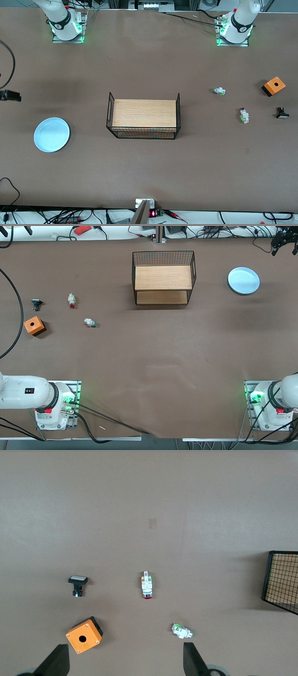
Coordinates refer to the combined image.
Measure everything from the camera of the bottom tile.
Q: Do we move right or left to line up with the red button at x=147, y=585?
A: right
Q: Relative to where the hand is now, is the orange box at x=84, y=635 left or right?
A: left
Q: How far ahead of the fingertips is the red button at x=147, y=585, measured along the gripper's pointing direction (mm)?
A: 407
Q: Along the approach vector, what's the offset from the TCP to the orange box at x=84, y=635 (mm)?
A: 383
